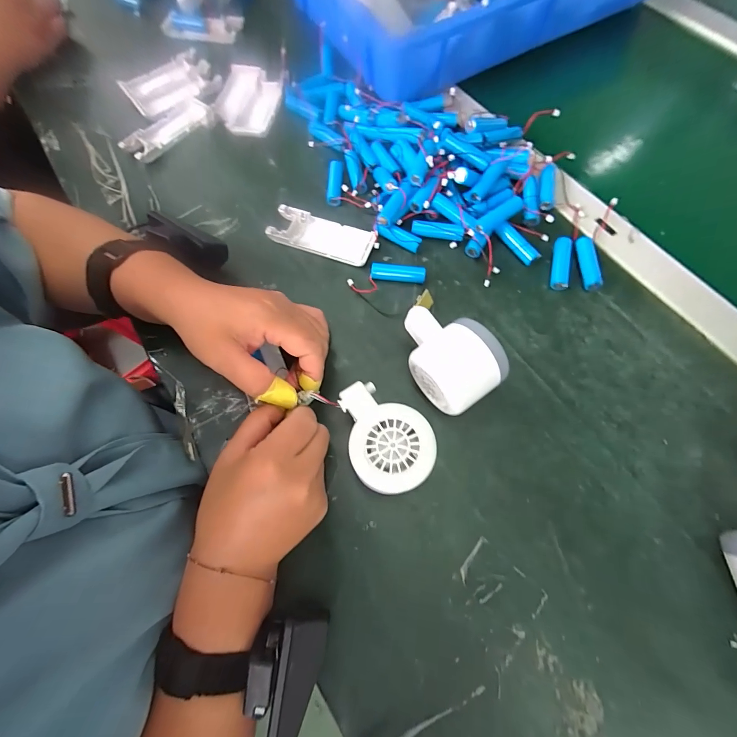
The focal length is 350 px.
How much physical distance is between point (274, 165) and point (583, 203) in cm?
32.7

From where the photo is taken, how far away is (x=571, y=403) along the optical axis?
29.2 centimetres

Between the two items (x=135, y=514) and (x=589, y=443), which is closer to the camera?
(x=135, y=514)

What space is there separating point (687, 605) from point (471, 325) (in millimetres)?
241

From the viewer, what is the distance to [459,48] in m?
0.366

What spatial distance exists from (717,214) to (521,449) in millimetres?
585

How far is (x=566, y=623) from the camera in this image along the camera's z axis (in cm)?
23.9

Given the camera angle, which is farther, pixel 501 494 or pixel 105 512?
pixel 501 494

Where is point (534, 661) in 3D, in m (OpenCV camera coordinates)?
(0.109, 0.193, 0.233)

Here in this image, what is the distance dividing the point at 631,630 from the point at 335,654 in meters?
0.198

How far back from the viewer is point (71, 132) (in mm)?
433

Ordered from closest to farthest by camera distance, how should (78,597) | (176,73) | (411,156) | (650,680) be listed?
(78,597)
(650,680)
(411,156)
(176,73)

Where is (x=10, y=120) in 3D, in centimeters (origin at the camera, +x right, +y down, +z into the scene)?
(-44.8, -31.0, 44.3)

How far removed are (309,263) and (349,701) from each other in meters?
0.341

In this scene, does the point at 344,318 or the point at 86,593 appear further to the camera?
the point at 344,318

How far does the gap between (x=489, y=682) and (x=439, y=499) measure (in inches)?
4.48

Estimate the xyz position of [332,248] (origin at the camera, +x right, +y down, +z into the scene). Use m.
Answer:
(-0.036, -0.118, 0.348)

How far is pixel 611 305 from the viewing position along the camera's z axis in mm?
320

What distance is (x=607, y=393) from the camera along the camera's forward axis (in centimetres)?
29.3

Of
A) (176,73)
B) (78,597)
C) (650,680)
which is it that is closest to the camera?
(78,597)

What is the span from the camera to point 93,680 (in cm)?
17.5

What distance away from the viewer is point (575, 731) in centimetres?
22.0

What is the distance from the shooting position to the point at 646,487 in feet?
0.878
